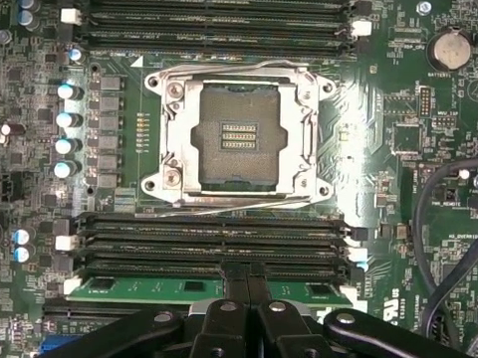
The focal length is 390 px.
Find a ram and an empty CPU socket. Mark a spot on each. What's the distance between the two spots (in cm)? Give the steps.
Ram: at (156, 290), depth ≈ 19.4 cm
Empty CPU socket: at (241, 133), depth ≈ 21.2 cm
Offset across the image ≈ 8.9 cm
Depth offset = 21.2 - 19.4 = 1.8 cm
Total distance = √(offset across the image² + depth offset²) = √(8.9² + 1.8²) = 9.1 cm
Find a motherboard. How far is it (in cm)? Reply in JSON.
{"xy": [386, 118], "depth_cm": 21.6}
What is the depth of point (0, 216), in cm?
20.8
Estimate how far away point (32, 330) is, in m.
0.214
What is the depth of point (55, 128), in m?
0.214
